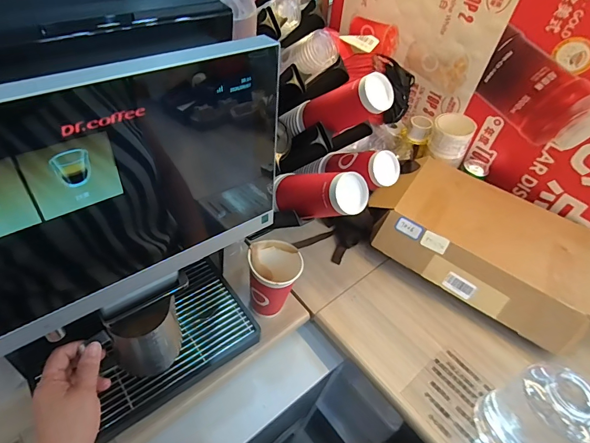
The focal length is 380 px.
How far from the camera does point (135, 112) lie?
0.224m

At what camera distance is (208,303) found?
1.979 feet

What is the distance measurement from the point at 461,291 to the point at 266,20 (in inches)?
23.39

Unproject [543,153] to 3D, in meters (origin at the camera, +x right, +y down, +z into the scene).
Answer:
(0.510, -0.142, 0.817)

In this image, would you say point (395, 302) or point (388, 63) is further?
point (388, 63)

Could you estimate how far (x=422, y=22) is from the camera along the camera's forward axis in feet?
2.807

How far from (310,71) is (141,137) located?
32.1 centimetres

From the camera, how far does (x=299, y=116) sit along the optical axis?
70.7cm

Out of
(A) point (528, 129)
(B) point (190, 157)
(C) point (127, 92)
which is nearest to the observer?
(C) point (127, 92)

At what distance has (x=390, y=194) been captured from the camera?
0.779 meters

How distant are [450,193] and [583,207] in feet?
0.848

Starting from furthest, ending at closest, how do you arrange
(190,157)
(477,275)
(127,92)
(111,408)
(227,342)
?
(190,157), (477,275), (127,92), (227,342), (111,408)

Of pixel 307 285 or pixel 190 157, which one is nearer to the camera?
pixel 307 285

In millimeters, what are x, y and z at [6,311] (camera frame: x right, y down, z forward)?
(-400, 125, 495)

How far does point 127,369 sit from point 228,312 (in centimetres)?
16.4

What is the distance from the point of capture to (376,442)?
107.8 cm

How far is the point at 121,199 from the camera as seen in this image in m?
0.533

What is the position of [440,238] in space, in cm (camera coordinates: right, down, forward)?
(26.6, 3.1, 72.6)

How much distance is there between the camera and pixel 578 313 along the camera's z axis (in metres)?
0.673

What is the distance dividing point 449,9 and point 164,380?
88.3 cm

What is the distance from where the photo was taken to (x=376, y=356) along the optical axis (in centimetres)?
66.4

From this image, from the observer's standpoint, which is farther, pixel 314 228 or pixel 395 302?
pixel 314 228

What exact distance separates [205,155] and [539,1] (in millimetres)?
1170
